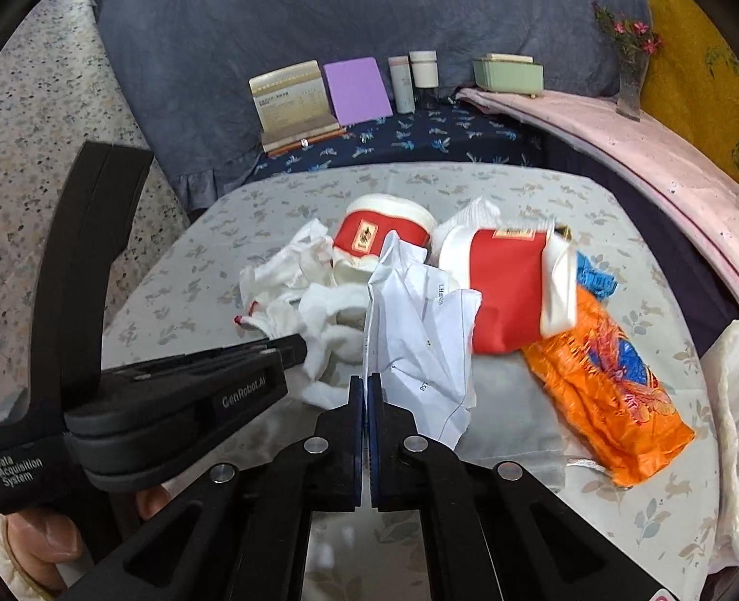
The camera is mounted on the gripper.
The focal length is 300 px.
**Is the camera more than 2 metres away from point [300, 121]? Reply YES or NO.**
NO

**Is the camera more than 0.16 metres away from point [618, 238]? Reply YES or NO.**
YES

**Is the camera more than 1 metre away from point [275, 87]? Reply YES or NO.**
NO

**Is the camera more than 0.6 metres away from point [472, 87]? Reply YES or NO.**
YES

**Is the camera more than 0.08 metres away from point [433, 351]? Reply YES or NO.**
YES

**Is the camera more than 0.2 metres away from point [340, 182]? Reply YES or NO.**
YES

